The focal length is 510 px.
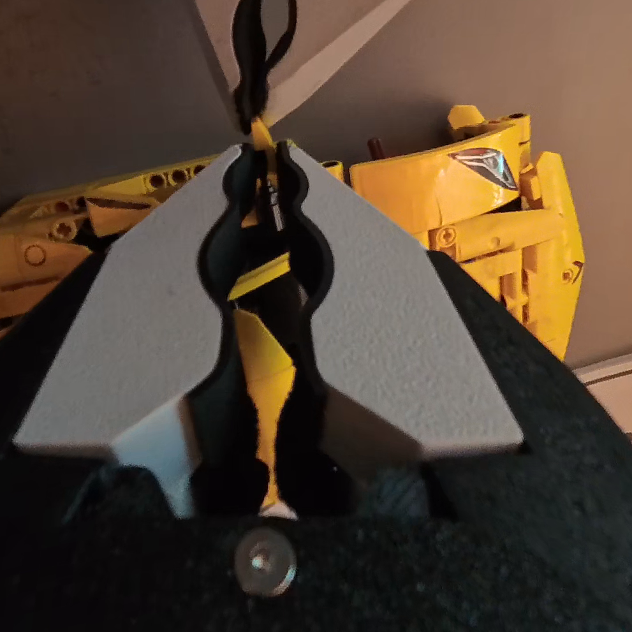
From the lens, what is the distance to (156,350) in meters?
0.077

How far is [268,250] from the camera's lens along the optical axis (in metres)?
0.152

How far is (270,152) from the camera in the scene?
13.5cm

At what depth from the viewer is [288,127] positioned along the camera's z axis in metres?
0.176

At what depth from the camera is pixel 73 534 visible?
5.6 cm

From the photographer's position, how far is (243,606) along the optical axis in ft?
0.174

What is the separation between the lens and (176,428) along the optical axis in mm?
71

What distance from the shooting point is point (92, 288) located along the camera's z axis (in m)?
0.085

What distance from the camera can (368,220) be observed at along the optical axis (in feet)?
0.338
